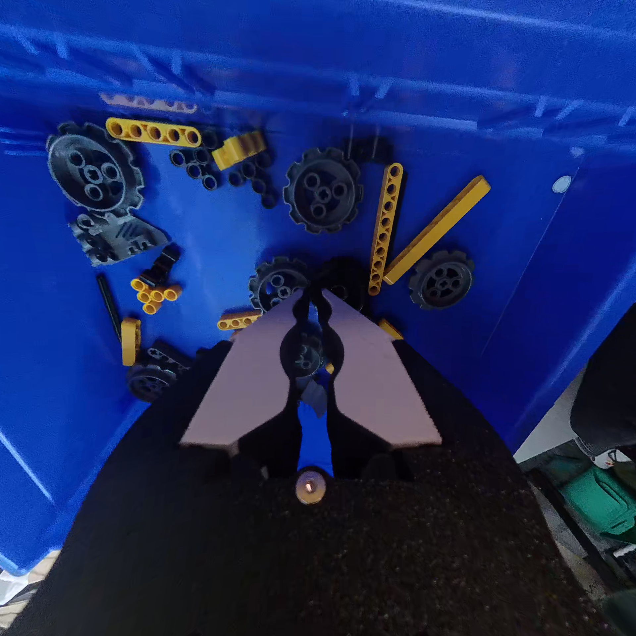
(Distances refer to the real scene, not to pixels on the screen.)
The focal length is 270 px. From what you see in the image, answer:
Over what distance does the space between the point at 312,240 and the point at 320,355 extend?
0.077 metres

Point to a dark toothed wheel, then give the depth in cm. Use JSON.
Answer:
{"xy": [277, 284], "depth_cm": 15.4}

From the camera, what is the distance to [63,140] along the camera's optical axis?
114 mm

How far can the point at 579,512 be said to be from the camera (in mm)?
1607

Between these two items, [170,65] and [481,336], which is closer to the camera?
[170,65]

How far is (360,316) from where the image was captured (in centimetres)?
11.0

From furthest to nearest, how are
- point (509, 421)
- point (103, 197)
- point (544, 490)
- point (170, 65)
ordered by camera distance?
1. point (544, 490)
2. point (509, 421)
3. point (103, 197)
4. point (170, 65)

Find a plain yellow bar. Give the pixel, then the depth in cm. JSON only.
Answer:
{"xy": [437, 229], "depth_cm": 14.6}

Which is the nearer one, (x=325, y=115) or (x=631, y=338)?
(x=325, y=115)

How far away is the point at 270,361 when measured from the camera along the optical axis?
3.43 inches

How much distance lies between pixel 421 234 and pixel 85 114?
16.8 centimetres

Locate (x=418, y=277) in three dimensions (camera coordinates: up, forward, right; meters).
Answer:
(0.024, 0.157, 0.059)

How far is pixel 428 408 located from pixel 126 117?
166 mm

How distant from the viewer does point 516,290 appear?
175 mm

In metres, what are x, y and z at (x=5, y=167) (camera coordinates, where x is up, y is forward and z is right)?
(0.060, 0.106, -0.125)

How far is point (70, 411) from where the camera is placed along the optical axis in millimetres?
148

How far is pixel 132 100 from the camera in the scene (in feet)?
0.321

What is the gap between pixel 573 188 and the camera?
14.2cm

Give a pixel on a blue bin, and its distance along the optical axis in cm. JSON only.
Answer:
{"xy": [516, 309], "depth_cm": 17.5}

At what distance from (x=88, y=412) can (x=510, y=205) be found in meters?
0.273
